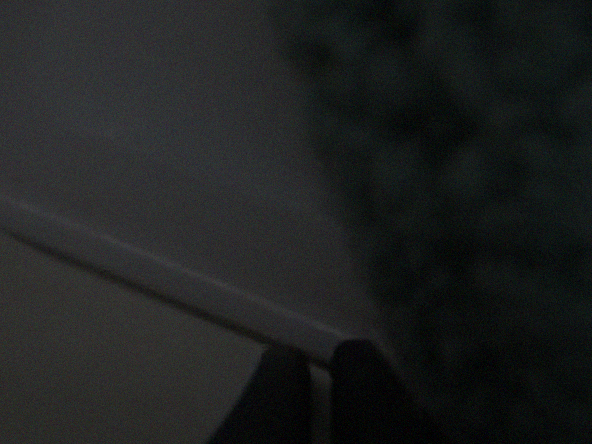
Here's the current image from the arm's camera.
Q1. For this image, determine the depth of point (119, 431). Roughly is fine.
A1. The camera is 14 centimetres from point (119, 431).

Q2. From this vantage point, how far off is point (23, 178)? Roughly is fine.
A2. It's about 15 centimetres away.

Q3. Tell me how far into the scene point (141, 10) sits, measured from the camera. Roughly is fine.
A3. Point (141, 10) sits about 15 centimetres away.

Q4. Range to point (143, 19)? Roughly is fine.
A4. That's 15 centimetres.

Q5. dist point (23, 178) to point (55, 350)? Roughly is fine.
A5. Just about 3 centimetres.

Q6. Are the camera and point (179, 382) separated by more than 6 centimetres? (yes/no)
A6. yes

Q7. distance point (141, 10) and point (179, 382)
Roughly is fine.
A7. My estimate is 7 centimetres.

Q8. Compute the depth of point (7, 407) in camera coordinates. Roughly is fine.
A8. I'd estimate 14 centimetres.

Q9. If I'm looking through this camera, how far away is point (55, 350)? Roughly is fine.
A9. I'd say 14 centimetres.

